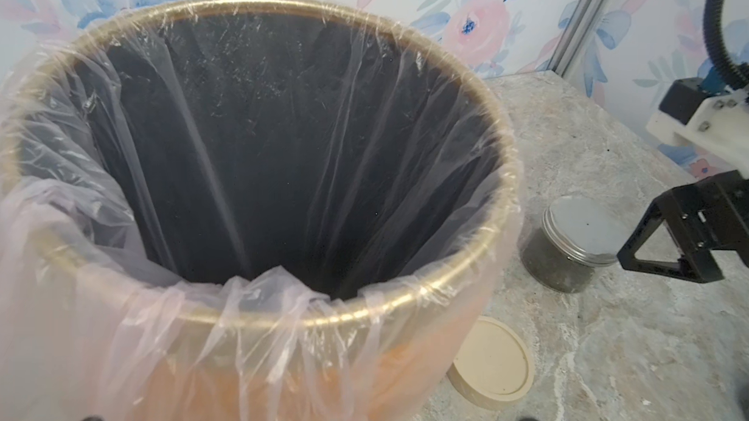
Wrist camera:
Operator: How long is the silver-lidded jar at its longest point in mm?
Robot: 101
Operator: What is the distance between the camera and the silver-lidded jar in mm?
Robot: 419
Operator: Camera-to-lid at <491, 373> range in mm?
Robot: 375
